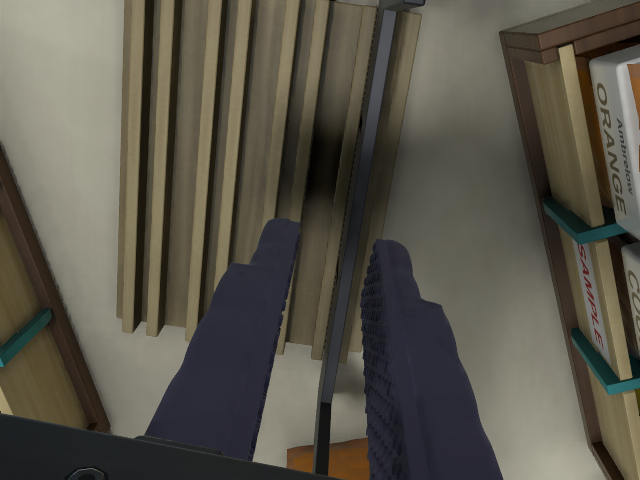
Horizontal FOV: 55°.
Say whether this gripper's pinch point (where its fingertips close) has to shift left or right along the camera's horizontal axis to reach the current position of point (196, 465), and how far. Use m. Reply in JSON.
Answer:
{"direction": "left", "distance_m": 0.019}

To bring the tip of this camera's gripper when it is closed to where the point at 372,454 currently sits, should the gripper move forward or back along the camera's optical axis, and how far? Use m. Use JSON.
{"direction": "back", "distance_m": 0.080}

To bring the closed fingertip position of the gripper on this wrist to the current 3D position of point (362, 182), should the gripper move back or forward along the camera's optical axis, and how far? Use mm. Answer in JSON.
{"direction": "forward", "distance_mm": 76}

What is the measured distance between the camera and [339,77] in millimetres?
327

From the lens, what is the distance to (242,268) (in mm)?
158

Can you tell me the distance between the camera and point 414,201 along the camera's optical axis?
356mm

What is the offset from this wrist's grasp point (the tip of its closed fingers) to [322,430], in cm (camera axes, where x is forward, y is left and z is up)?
(9.5, 0.3, -8.6)

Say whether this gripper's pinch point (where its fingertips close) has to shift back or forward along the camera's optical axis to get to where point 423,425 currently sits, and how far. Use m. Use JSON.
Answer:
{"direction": "back", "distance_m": 0.099}

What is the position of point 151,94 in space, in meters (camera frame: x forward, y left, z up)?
(0.335, 0.092, 0.079)

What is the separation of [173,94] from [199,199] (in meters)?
0.06

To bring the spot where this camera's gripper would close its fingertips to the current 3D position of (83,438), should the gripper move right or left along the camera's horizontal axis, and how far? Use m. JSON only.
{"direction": "left", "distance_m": 0.032}

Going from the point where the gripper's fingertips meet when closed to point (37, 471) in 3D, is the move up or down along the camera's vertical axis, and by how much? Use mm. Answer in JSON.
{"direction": "down", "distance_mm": 18}

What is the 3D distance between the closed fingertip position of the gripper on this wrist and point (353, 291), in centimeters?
14.5

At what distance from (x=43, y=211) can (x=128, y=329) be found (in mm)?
88

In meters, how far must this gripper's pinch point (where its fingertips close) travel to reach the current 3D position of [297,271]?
0.16

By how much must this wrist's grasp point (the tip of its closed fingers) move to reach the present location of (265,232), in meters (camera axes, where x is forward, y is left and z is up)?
(-0.020, 0.021, 0.010)

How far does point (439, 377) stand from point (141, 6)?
0.839 feet

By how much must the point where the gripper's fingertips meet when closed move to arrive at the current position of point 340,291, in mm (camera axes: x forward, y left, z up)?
(95, -6, -18)

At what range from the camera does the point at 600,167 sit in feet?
0.92

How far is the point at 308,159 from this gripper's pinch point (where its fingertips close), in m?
0.13
